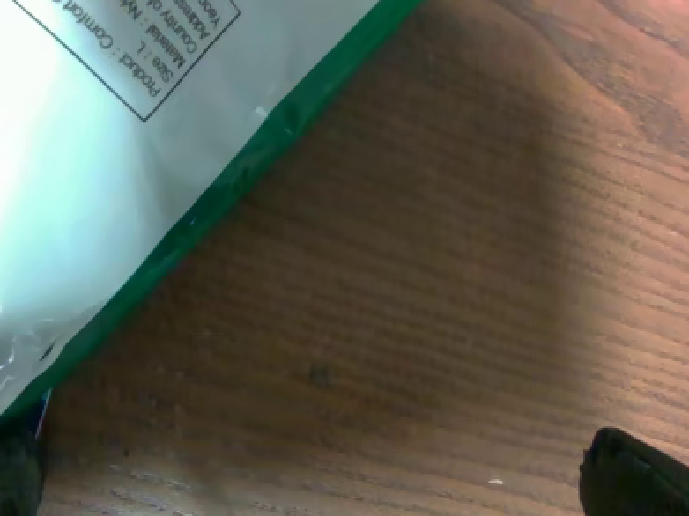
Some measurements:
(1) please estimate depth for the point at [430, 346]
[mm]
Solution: 124mm
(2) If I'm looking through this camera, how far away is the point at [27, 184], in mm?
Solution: 72mm
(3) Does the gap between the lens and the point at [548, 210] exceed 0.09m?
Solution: yes
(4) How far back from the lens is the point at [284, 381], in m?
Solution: 0.112m
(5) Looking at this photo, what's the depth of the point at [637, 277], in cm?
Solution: 14.4cm
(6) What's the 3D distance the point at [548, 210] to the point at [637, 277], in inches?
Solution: 1.2in
